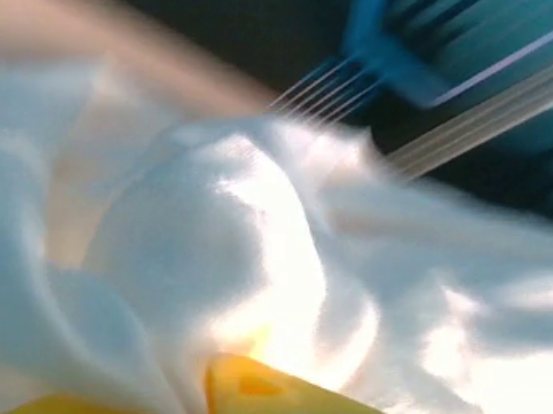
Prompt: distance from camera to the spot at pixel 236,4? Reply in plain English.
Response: The range from the camera to the spot at pixel 236,4 is 0.664 m.

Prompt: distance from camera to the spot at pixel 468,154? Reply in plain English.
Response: The range from the camera to the spot at pixel 468,154 is 0.974 m.

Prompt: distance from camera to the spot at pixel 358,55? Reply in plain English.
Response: The range from the camera to the spot at pixel 358,55 is 0.790 m.

